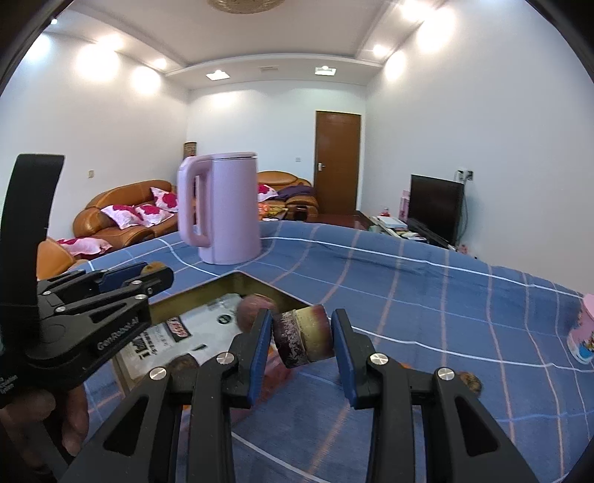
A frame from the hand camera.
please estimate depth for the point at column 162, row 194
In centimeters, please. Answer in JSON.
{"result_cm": 262.9}
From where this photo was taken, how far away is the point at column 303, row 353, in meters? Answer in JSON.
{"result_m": 0.107}
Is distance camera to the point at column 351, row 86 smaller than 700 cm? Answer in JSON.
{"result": true}
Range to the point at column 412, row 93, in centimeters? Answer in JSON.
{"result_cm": 183.3}
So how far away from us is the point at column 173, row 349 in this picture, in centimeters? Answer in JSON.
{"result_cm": 21.0}
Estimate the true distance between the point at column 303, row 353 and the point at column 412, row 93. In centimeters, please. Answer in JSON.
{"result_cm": 284.0}
